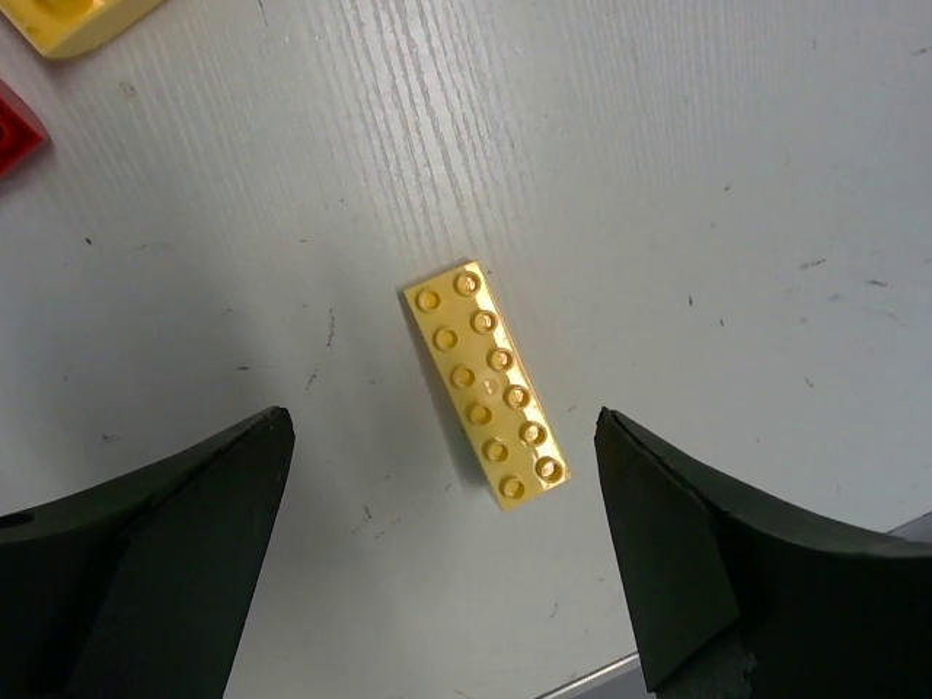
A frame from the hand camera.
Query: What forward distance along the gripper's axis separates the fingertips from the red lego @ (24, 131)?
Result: 3.0 in along the approach axis.
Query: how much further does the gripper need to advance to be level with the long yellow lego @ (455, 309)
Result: About 2.9 in along the axis.
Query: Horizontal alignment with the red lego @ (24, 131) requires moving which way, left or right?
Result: Easy: left.
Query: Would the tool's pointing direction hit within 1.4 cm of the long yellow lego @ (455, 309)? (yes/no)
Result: no
